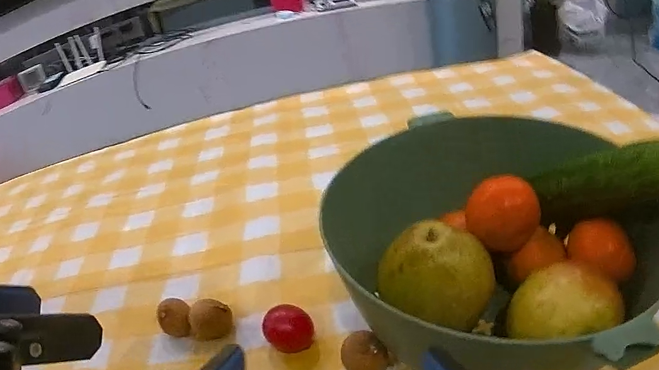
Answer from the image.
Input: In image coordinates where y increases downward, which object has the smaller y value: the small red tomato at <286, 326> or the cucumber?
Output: The cucumber.
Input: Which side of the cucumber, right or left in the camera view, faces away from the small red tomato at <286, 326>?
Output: Right.
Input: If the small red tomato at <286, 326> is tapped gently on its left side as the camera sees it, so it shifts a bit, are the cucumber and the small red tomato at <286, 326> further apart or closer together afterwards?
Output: Closer together.
